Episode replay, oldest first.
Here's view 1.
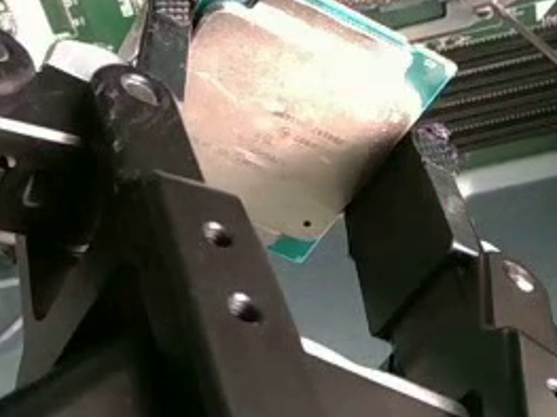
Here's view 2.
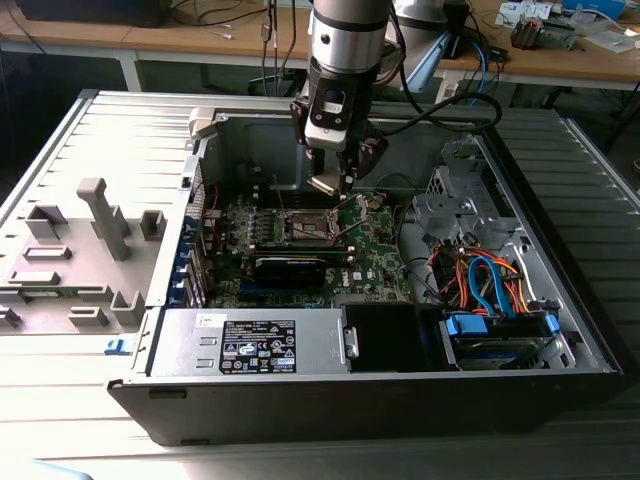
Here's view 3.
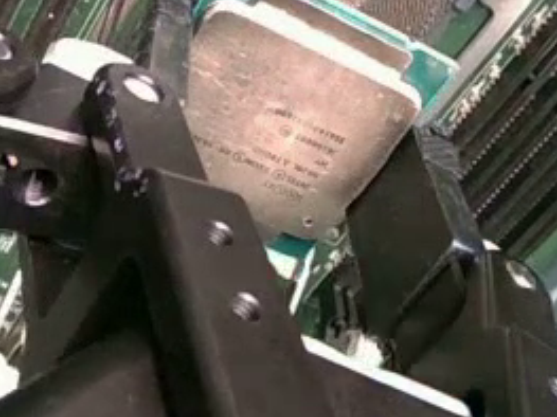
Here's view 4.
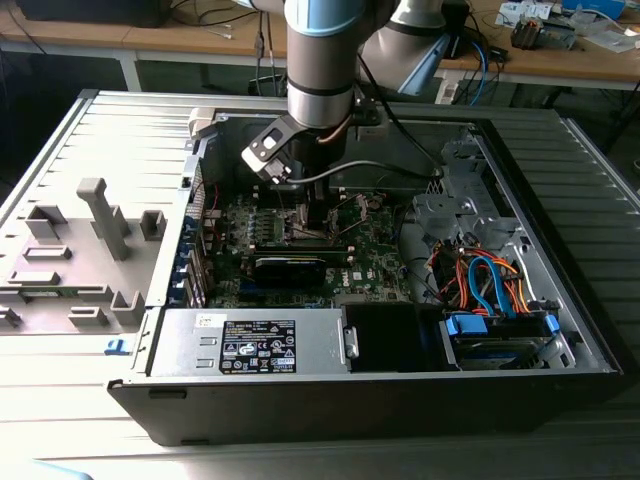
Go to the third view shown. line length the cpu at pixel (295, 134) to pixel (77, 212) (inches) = 2.0
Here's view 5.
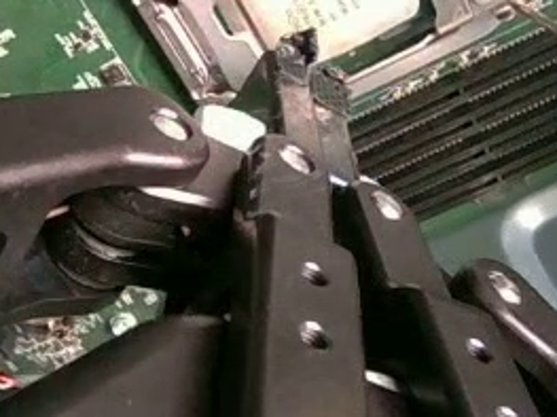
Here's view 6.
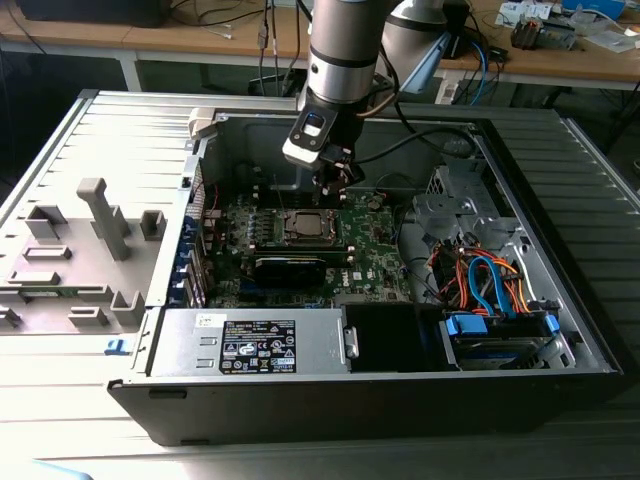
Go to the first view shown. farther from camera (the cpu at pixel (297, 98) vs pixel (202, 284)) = cpu at pixel (297, 98)
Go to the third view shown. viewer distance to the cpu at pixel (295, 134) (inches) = 5.7
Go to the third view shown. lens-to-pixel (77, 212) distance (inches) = 4.2
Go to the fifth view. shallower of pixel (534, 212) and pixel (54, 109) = pixel (54, 109)
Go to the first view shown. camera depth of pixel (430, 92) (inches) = 5.7
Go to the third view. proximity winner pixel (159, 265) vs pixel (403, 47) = pixel (159, 265)
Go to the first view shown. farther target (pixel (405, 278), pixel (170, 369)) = pixel (405, 278)
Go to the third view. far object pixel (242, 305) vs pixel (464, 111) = pixel (464, 111)
